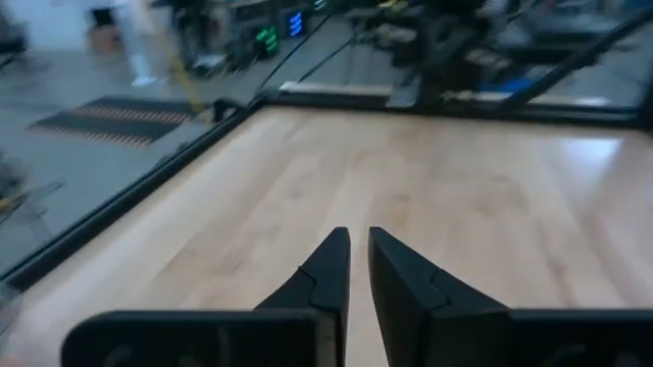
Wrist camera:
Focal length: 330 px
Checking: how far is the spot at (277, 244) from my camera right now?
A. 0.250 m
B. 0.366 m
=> B.
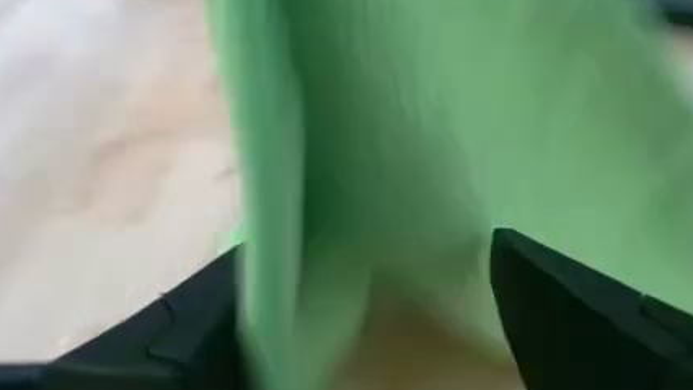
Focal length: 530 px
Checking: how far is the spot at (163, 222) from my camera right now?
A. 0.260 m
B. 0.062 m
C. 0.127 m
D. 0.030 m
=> A.
